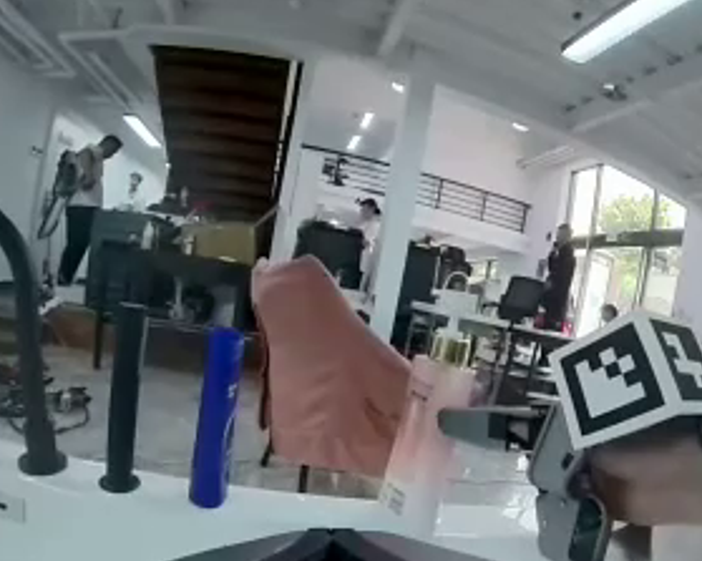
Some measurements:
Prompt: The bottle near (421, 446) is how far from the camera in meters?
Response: 0.37

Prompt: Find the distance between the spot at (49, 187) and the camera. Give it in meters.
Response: 3.62

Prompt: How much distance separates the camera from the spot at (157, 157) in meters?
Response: 4.87

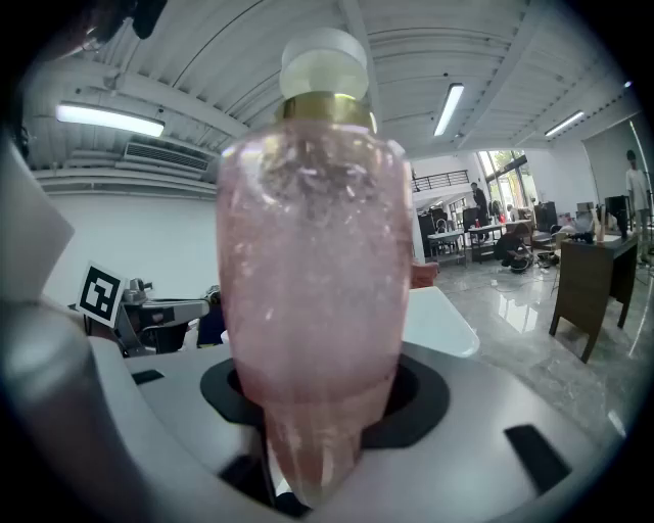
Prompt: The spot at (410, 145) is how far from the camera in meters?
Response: 2.82

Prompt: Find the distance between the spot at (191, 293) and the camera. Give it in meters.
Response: 2.28

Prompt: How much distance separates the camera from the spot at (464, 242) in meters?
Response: 2.78

